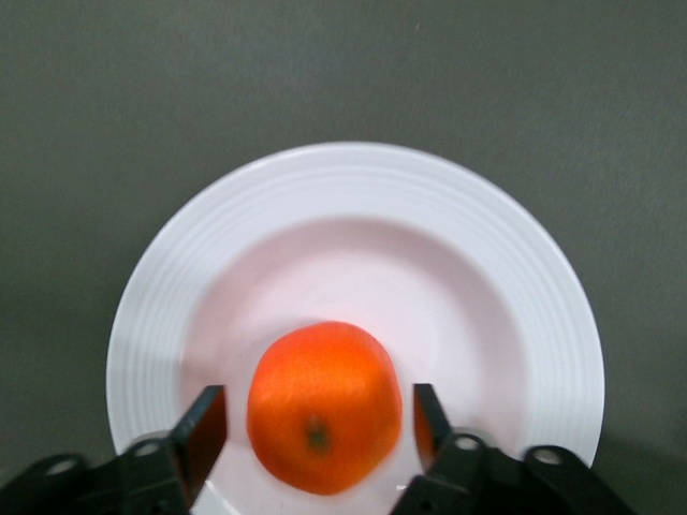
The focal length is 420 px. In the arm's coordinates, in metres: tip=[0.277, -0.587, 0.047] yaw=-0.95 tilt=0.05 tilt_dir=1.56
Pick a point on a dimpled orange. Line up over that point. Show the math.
Dimpled orange: pixel (324, 406)
Spot straight below the gripper: (320, 419)
Offset right in the picture ≈ 0.004 m
Offset up in the picture ≈ 0.012 m
Picture right, in the arm's axes = (cos(yaw), sin(yaw)) = (cos(-0.95), sin(-0.95)) = (0.582, -0.813)
Picture up, in the arm's axes = (-sin(yaw), cos(yaw)) = (0.813, 0.582)
Move = offset right * picture right + offset up * picture up = 0.004 * (0.582, -0.813) + 0.012 * (0.813, 0.582) = (0.012, 0.004) m
Goal = tip + move = (0.277, -0.587) + (0.012, 0.004) = (0.289, -0.583) m
Length of the move = sqrt(0.012^2 + 0.004^2) = 0.013 m
Already lined up (within 0.02 m)? 0.013 < 0.02, so yes
